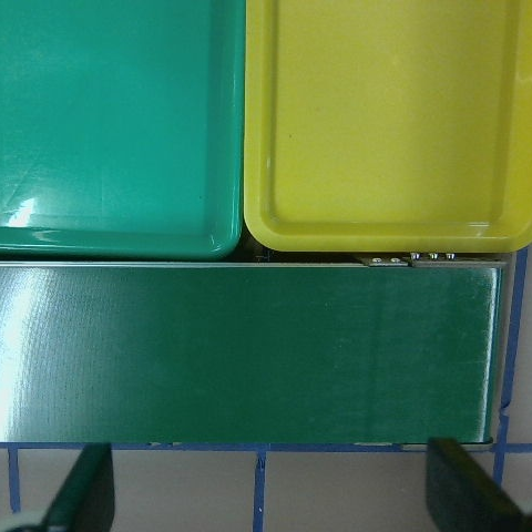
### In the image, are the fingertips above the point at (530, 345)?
No.

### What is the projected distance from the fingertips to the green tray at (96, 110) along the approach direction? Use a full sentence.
To be level with the green tray at (96, 110), the gripper must still advance 31.3 centimeters.

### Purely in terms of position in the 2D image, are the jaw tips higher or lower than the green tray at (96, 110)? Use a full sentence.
The jaw tips are lower in the 2D image.

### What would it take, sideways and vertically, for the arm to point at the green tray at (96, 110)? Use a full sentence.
Centering the claw on the green tray at (96, 110) means moving it 12.9 centimeters to the left and 16.1 centimeters up.

